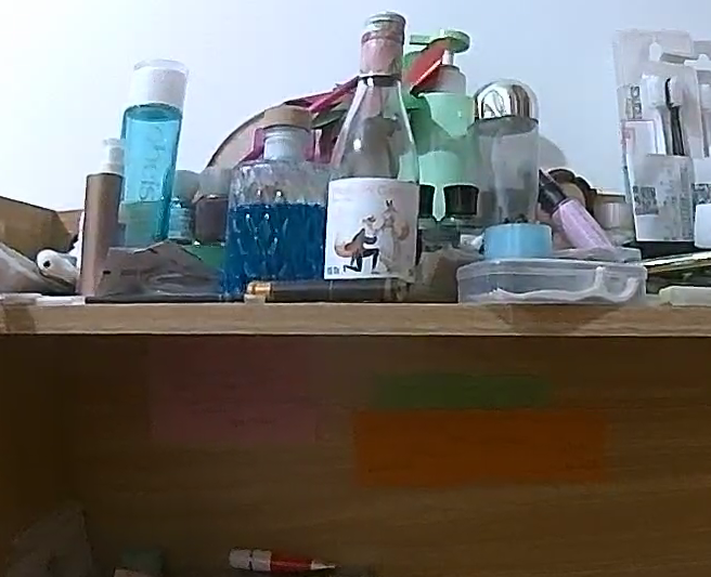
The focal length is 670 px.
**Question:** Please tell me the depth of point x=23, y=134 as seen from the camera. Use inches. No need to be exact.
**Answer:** ~23 in

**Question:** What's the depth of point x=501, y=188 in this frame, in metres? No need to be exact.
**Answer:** ~0.43 m

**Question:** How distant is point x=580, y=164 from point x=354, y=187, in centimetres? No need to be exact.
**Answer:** ~27 cm

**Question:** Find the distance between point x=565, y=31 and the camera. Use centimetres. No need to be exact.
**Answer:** ~55 cm

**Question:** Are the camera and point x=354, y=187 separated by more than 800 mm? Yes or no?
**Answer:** no

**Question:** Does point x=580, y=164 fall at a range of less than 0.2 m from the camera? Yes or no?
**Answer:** no

